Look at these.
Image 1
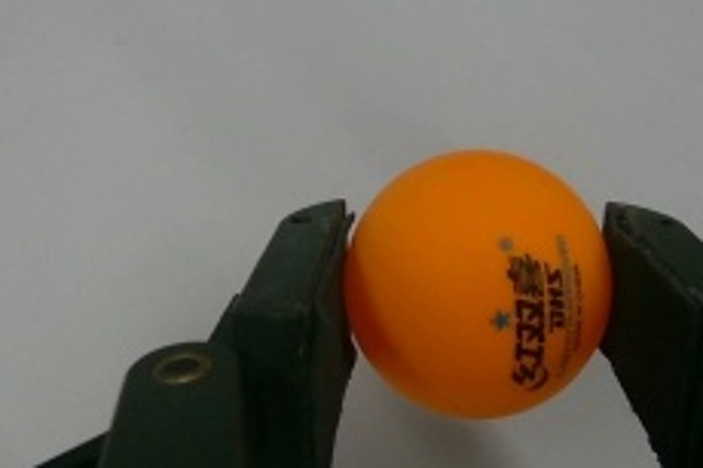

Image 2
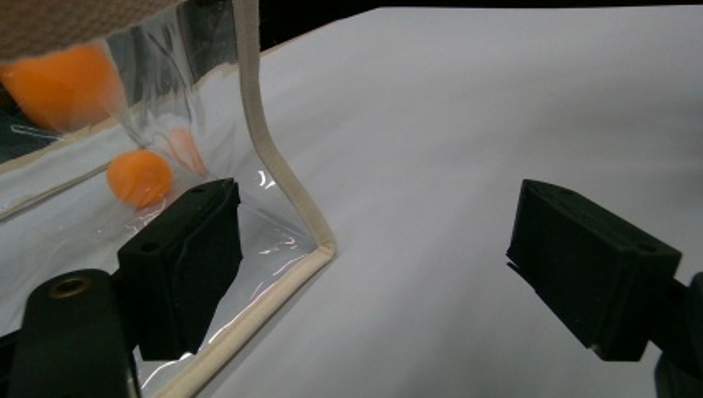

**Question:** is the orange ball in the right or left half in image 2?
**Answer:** Left.

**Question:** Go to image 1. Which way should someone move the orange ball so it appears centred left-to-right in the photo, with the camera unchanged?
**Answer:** Left.

